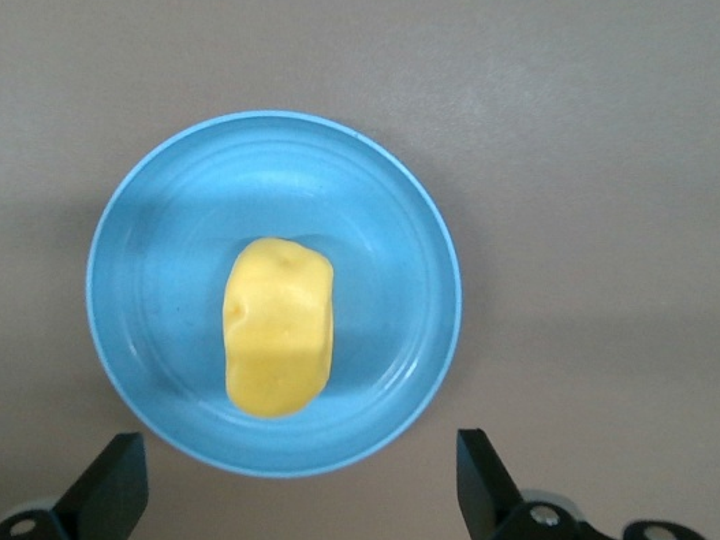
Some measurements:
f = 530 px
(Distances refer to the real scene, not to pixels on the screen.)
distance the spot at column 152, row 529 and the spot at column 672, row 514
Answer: 31.5 centimeters.
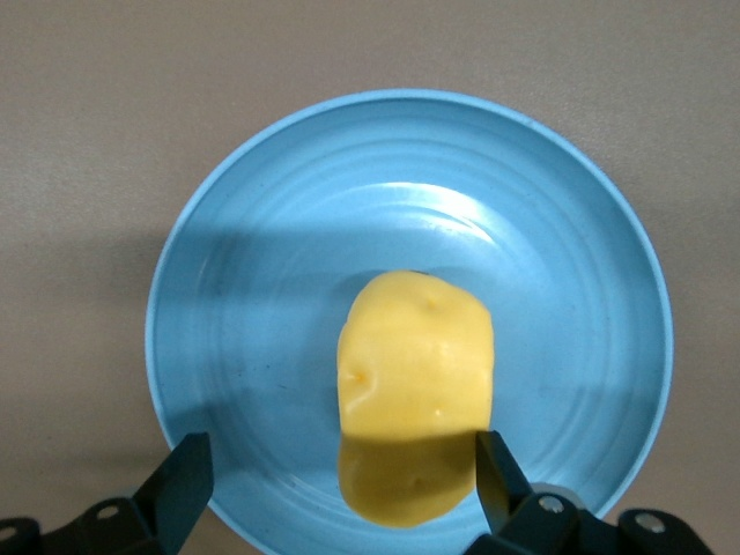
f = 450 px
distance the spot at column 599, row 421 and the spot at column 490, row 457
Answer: 6.9 centimeters.
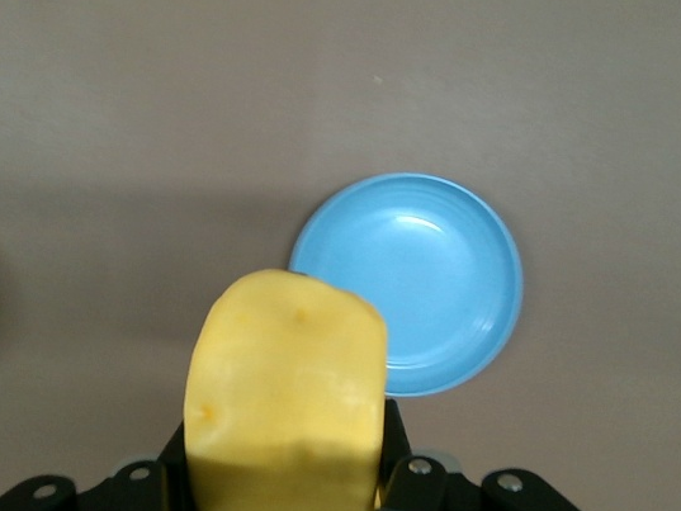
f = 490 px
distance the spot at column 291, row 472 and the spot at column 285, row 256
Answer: 32.8 centimeters.
